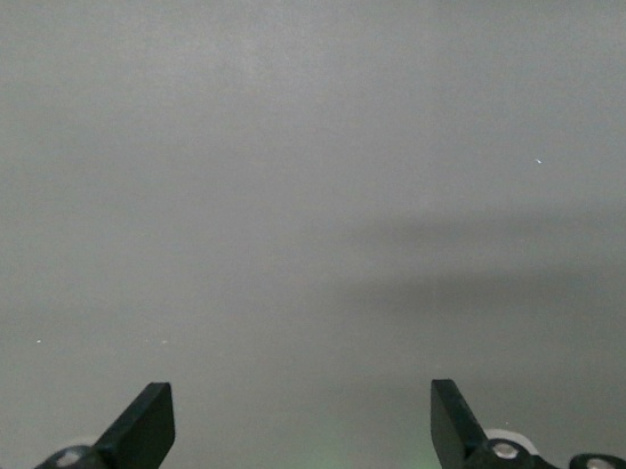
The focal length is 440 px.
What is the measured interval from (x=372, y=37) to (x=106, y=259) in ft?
1.445

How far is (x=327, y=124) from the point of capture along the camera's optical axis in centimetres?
53.2

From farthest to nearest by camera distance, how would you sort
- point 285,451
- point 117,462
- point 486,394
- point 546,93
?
point 285,451 > point 486,394 > point 546,93 > point 117,462

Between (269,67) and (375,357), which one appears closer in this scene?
(269,67)

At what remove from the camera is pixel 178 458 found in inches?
26.31

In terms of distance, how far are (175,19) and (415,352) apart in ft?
1.672

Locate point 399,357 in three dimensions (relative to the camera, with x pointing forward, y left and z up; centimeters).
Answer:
(59.7, -11.8, -16.8)

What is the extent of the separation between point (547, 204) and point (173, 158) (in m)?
0.466

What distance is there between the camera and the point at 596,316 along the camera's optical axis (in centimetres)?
55.8

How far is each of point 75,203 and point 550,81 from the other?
0.601 meters

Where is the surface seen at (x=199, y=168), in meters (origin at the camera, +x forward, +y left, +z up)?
(0.558, 0.141, 0.082)

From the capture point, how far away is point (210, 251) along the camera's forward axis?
0.584 meters

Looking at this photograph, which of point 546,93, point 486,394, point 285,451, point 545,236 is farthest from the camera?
point 285,451

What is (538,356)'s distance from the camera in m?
0.578

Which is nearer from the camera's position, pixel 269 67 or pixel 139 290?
pixel 269 67

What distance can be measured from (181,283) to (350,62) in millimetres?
355

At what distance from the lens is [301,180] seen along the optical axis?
550 mm

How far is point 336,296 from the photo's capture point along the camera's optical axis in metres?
0.583

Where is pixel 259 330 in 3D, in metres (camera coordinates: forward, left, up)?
(0.605, 0.072, -0.131)

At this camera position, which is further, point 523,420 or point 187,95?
point 523,420

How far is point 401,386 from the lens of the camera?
1.989 feet

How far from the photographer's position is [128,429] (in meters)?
0.120

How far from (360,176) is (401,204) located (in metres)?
0.062
